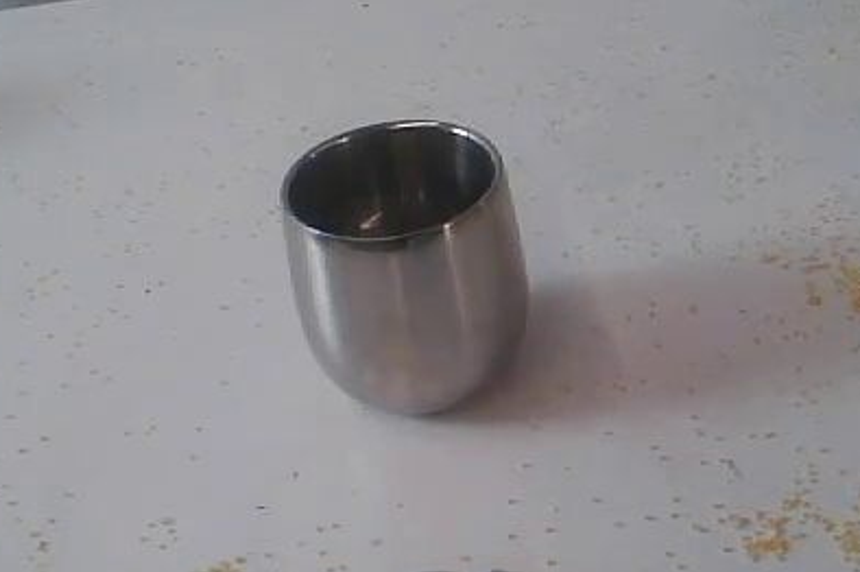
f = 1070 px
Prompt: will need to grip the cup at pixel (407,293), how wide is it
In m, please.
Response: Around 0.07 m, I'd say.

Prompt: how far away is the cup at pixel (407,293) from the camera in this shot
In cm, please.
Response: Somewhere near 31 cm.

